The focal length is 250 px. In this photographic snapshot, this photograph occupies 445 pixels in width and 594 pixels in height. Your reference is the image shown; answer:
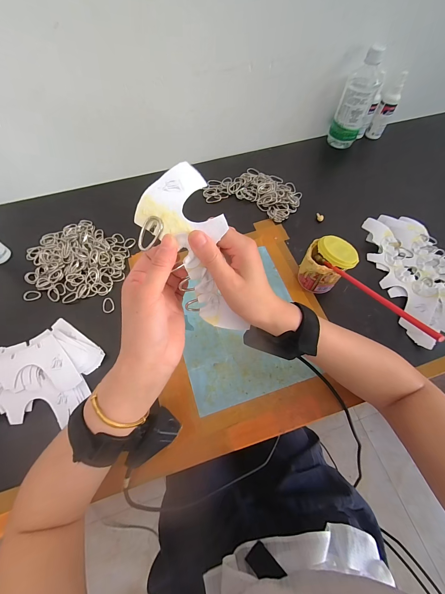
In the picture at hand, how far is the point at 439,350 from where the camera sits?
37.3 cm

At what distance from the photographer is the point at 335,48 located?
491 millimetres

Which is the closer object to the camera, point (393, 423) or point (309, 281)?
point (393, 423)

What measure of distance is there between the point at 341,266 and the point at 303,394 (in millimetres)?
196

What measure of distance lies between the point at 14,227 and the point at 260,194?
1.613ft

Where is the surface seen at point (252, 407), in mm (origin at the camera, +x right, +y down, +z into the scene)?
(43, 158, 352)

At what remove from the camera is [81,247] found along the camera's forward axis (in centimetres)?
46.1

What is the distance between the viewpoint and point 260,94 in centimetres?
51.5

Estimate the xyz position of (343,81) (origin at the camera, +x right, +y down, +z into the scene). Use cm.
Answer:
(26.1, -46.2, 53.1)

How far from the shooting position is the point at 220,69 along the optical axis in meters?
0.47

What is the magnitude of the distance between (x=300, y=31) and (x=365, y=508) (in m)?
0.87

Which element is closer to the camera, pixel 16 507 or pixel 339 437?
pixel 16 507

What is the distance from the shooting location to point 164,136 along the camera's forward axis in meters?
0.54

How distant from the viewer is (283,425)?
344 mm

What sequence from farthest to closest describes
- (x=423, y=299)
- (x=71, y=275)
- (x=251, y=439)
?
(x=71, y=275), (x=423, y=299), (x=251, y=439)

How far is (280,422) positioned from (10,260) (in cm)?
56.3

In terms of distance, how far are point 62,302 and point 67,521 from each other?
310 millimetres

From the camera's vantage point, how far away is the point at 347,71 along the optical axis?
0.52 m

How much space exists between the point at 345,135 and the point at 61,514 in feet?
2.72

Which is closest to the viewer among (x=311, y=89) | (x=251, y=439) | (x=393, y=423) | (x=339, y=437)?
(x=393, y=423)

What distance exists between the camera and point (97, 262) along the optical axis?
0.45 meters

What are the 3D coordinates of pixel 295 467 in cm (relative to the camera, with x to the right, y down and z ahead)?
(13.8, 32.2, 46.7)

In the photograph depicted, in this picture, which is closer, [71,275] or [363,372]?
[363,372]
